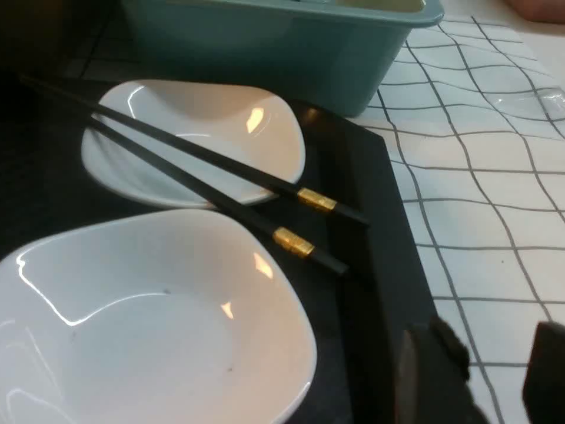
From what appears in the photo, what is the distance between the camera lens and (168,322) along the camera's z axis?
9.65 inches

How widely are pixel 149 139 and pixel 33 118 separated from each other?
93 mm

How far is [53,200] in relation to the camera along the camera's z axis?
0.300 metres

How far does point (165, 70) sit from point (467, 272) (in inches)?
9.55

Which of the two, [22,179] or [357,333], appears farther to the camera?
[22,179]

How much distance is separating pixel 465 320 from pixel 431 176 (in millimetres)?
117

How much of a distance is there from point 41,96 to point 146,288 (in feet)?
0.642

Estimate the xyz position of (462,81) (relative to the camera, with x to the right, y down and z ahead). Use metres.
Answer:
(0.155, -0.112, 0.460)

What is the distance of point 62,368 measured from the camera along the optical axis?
221 millimetres

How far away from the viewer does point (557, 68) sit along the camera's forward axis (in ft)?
1.648

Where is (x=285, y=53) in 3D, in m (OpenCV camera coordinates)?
(0.002, -0.106, 0.359)

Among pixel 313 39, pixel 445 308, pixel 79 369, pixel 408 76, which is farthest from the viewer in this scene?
pixel 408 76

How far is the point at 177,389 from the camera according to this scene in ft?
0.728

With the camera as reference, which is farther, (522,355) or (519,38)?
(519,38)

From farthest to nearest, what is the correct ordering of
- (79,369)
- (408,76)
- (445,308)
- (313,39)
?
(408,76)
(313,39)
(445,308)
(79,369)

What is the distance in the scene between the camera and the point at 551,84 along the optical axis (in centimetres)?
47.0

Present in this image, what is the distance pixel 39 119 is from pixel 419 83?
0.292m

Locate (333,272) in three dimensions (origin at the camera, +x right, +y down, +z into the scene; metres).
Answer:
(0.024, 0.028, 0.247)

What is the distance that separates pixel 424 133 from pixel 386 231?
148mm

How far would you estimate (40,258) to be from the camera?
0.236 metres

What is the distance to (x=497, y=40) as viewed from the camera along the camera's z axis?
1.743ft

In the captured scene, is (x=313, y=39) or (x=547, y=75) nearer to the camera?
(x=313, y=39)

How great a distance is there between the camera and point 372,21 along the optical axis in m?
0.333
